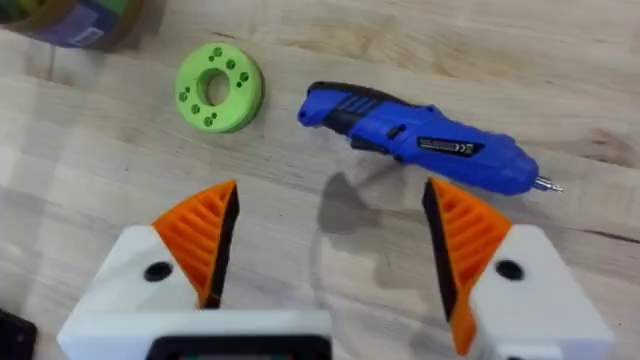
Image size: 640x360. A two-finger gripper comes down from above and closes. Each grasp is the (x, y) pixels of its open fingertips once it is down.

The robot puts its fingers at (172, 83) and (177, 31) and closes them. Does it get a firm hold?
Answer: No

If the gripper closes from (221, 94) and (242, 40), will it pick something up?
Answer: Yes

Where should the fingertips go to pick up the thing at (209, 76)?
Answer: [[234, 137], [248, 49]]

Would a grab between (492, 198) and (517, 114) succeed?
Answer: No

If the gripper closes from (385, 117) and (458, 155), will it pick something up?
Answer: No

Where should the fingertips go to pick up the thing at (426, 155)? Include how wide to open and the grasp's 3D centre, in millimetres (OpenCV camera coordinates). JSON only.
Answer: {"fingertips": [[395, 174], [424, 91]], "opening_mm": 75, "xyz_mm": [74, -36, 317]}

